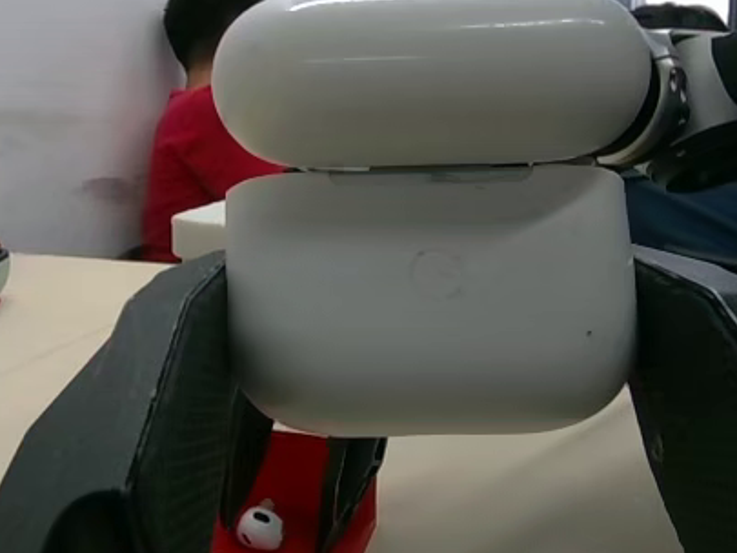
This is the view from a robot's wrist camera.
Of pixel (725, 68) and pixel (210, 328), which has the smaller depth?
=> pixel (210, 328)
Of pixel (364, 506) and pixel (481, 6), which has the smaller depth?
=> pixel (481, 6)
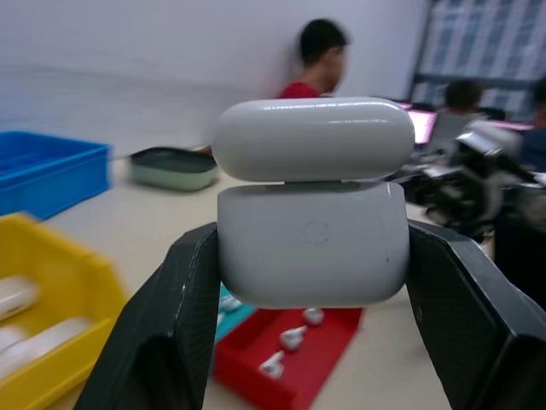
Of pixel (286, 191) and pixel (99, 260), which has the smaller depth?
=> pixel (286, 191)
Of pixel (142, 291) and pixel (328, 362), which has the smaller depth?
=> pixel (142, 291)
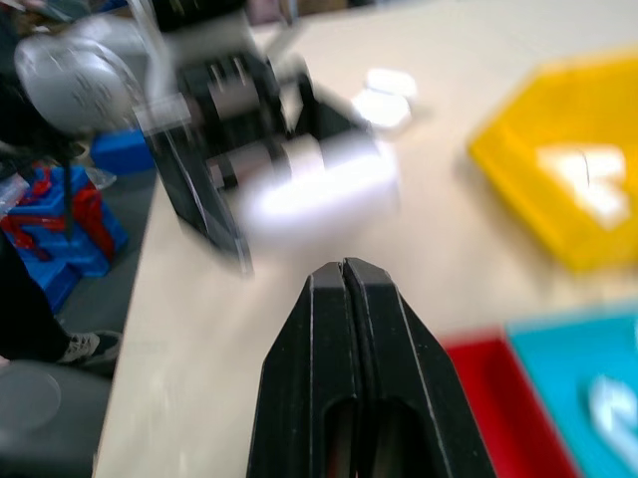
Of pixel (358, 155) and pixel (381, 315), which has the smaller depth?
=> pixel (381, 315)
Of pixel (559, 251) and pixel (165, 181), which has the smaller depth?
=> pixel (165, 181)
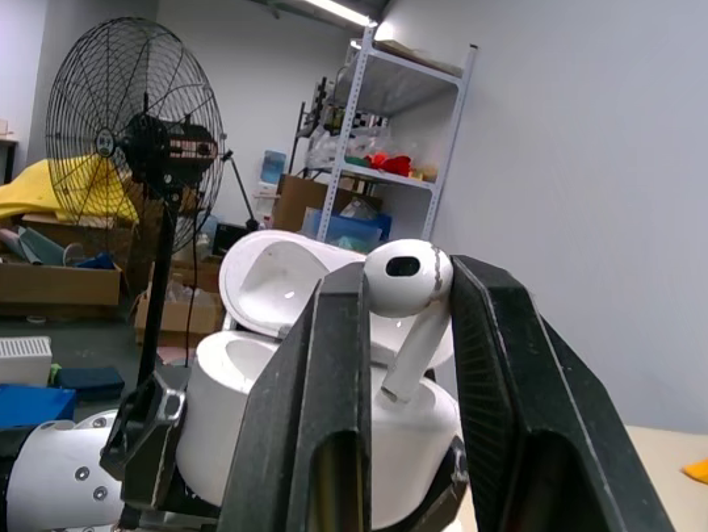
Of pixel (121, 456) and pixel (445, 306), which has the smaller depth?
=> pixel (445, 306)
Of pixel (216, 453) and pixel (285, 284), which has the smaller depth?
=> pixel (216, 453)
